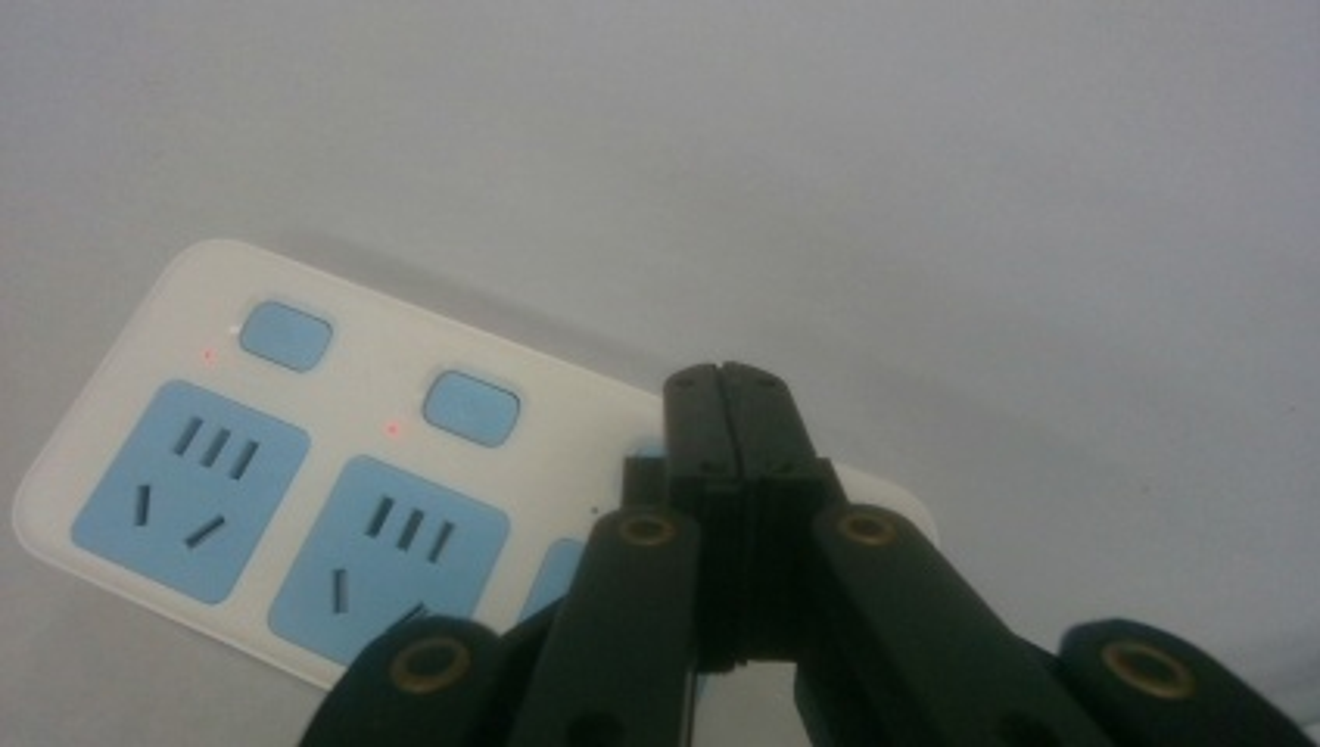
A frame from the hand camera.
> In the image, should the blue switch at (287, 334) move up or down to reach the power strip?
Down.
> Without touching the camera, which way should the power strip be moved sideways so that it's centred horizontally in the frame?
Right.
